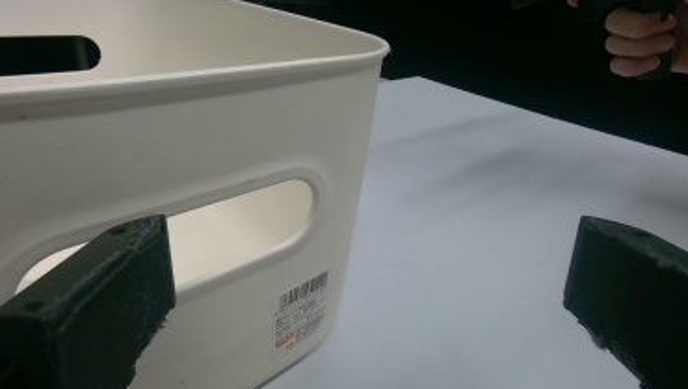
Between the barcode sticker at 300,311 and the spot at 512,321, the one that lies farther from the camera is the spot at 512,321.
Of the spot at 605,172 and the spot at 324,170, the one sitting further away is the spot at 605,172.
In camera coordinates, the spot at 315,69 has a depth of 12.5 cm.
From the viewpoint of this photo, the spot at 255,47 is 22.6 cm away.
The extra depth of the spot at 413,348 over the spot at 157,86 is 12.4 cm.
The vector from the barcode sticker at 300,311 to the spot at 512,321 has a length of 14.0 cm.
